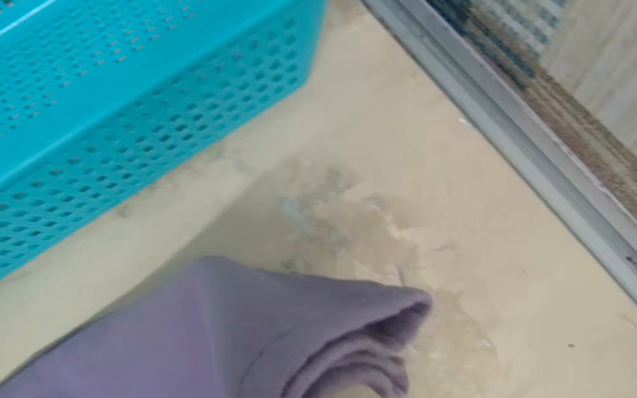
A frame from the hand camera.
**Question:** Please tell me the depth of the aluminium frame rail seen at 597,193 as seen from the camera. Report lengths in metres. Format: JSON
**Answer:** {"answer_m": 0.308}

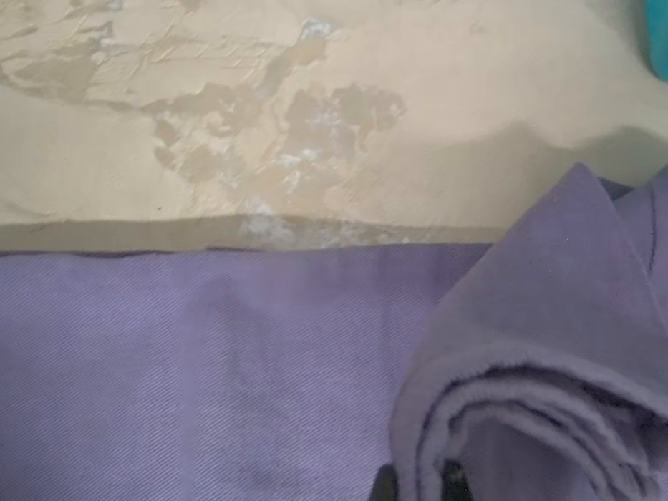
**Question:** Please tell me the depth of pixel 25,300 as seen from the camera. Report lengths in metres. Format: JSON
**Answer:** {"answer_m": 0.245}

